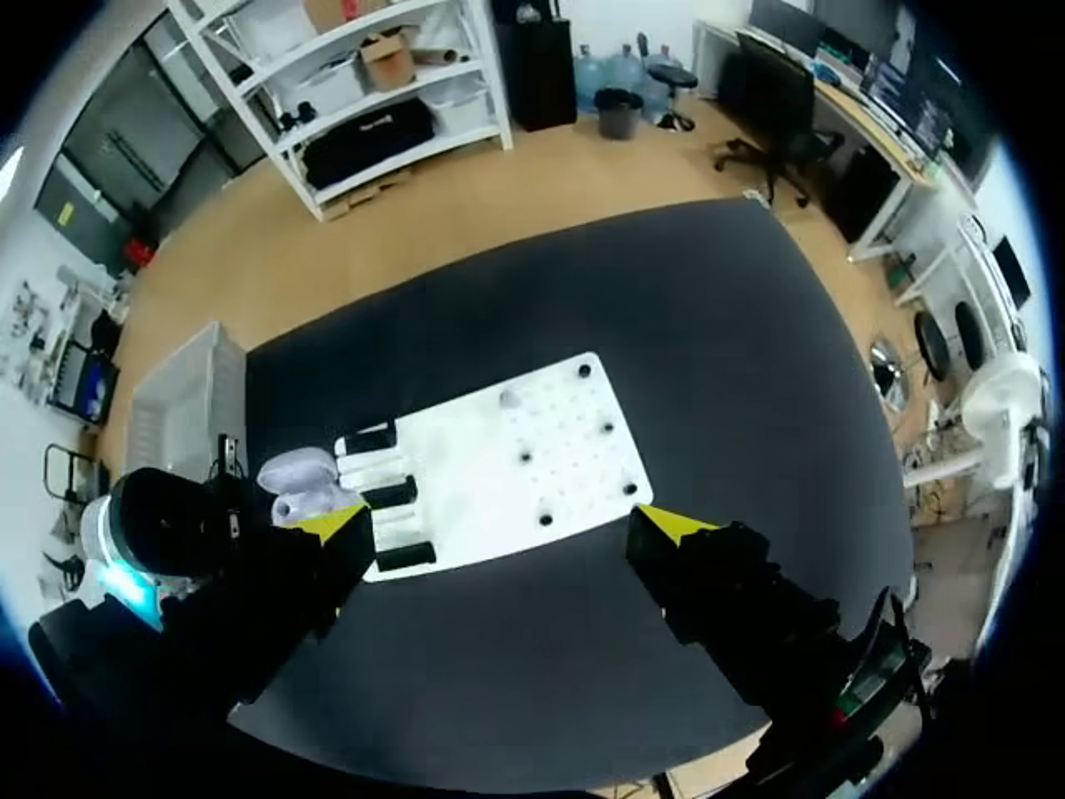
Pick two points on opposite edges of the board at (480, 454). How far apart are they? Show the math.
Actual size ≈ 16.0 cm
Endpoints: (460, 397), (515, 553)
Size in pixels = √((515 - 460)² + (553 - 397)²) = 165 px
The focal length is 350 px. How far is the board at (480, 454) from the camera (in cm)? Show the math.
Distance from the camera = focal length × actual size / size in pixels = 350 × 16.0 / 165 = 33.9 cm
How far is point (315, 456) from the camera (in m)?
0.152
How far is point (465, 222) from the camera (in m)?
1.456
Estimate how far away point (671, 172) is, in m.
1.418
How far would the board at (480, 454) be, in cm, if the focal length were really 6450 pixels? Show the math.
Distance from the camera = focal length × actual size / size in pixels = 6450 × 16.0 / 165 = 625.5 cm
